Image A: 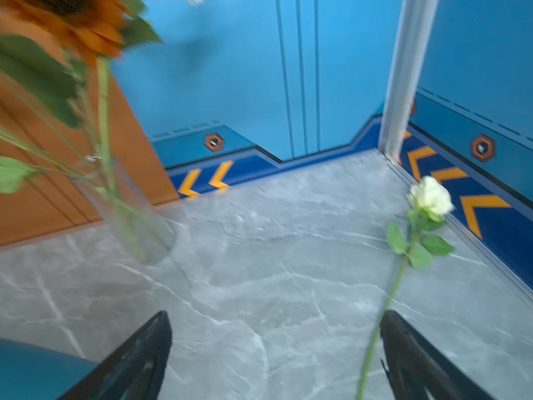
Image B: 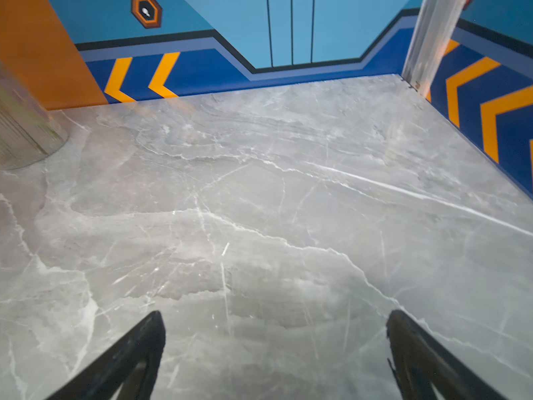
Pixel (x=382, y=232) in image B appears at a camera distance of 7 in.
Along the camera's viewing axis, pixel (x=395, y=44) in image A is 18 in out.
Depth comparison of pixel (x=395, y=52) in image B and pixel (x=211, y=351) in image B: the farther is pixel (x=395, y=52) in image B.
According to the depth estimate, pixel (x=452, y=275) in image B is 6 in from the camera.
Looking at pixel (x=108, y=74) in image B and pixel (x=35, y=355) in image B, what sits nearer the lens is pixel (x=35, y=355) in image B.
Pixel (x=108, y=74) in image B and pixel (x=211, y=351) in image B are 18 in apart.
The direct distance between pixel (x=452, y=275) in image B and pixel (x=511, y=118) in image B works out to 10 in.
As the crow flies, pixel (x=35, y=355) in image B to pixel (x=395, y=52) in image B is 23 in.
